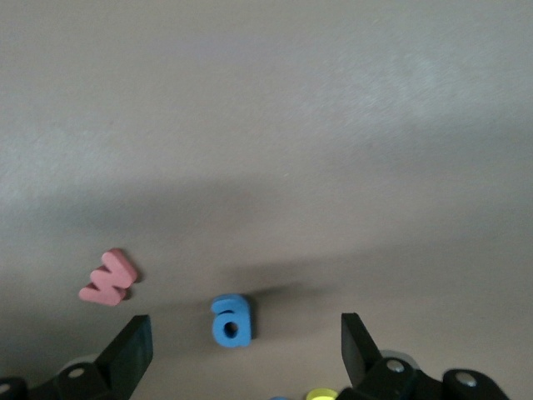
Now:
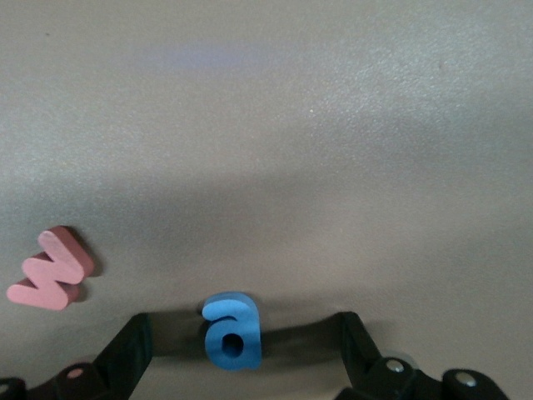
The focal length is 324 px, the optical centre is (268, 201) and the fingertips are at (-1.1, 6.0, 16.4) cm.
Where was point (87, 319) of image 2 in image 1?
[131, 312]
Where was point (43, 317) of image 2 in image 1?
[101, 310]
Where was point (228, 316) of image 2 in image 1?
[228, 310]
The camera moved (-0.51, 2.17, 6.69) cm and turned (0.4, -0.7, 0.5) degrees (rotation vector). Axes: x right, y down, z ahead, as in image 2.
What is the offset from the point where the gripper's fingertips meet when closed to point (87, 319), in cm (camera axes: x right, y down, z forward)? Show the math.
In image 1: (131, 312)
Lens distortion: small
Without the rotation = (131, 312) rotated by (-0.4, 0.7, -0.5) degrees = (136, 315)
Parallax in x = 136 - 87 = 49 px
Pixels from centre = 136 - 268 = -132 px
Depth = (focal length * move right - pixels from centre * move ahead) / parallax = (324 * (-0.51) - (-132) * 6.69) / 49 = (-165.24 - (-883.08)) / 49 = 717.84 / 49 = 14.6 cm
Right of the camera = (x - centre x) * depth / focal length = (87 - 268) * 14.6 / 324 = -8.2 cm
Down from the camera = (y - centre y) * depth / focal length = (319 - 201) * 14.6 / 324 = 5.3 cm
Offset = (right, down, depth) - fingertips = (-8.2, 5.3, 14.6) - (-1.1, 6.0, 16.4) = (-7.1, -0.7, -1.8) cm
Between the fingers? no
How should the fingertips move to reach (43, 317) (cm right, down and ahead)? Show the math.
In image 1: (101, 310)
Lens distortion: small
Without the rotation = (101, 310) rotated by (-0.4, 0.7, -0.5) degrees = (107, 313)
Parallax in x = 107 - 43 = 64 px
Pixels from centre = 107 - 268 = -161 px
Depth = (focal length * move right - pixels from centre * move ahead) / parallax = (324 * (-0.51) - (-161) * 6.69) / 64 = (-165.24 - (-1077.09)) / 64 = 911.85 / 64 = 14.2 cm
Right of the camera: about -10.0 cm
Down from the camera: about 5.2 cm
Offset = (right, down, depth) - fingertips = (-10.0, 5.2, 14.2) - (-1.1, 6.0, 16.4) = (-8.9, -0.8, -2.2) cm
Between the fingers? no
